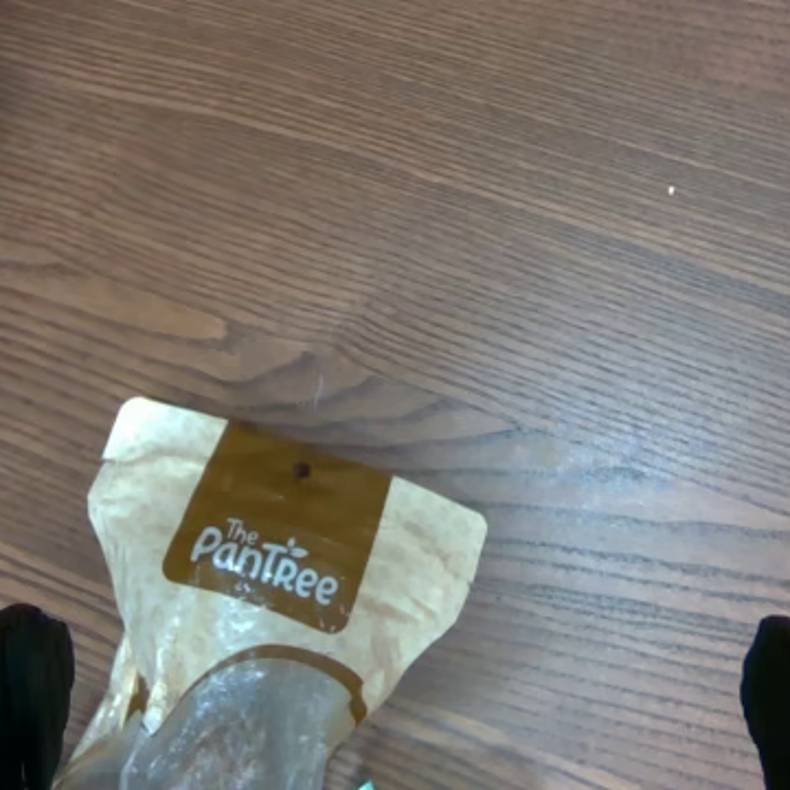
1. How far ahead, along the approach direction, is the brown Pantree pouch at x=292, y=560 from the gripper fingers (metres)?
0.130 metres
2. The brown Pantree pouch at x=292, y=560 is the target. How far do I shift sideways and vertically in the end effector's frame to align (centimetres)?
3.7 centimetres left, 9.1 centimetres down
